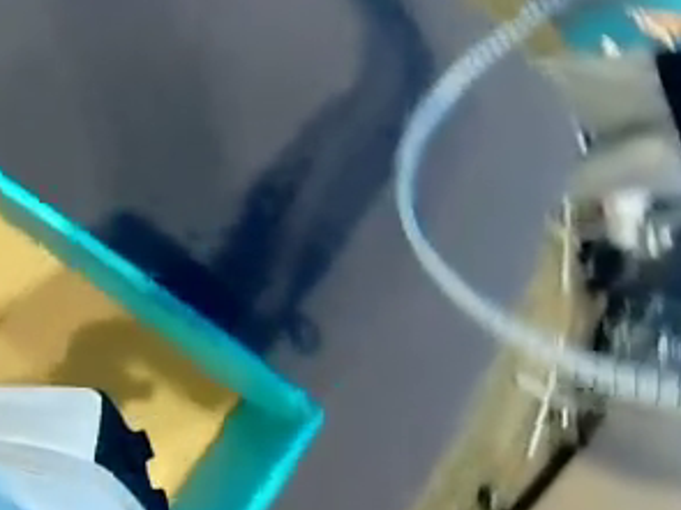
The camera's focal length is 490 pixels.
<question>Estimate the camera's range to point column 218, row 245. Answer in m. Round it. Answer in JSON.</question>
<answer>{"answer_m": 0.42}</answer>
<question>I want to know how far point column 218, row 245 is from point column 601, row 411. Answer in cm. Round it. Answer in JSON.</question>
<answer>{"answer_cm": 171}</answer>
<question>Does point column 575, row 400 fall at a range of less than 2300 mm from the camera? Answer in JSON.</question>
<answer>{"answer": true}</answer>
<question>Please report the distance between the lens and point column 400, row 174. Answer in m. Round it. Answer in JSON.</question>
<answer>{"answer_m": 0.53}</answer>
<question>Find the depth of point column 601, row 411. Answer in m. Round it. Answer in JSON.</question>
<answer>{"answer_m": 1.60}</answer>
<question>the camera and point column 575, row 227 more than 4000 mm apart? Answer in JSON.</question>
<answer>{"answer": false}</answer>
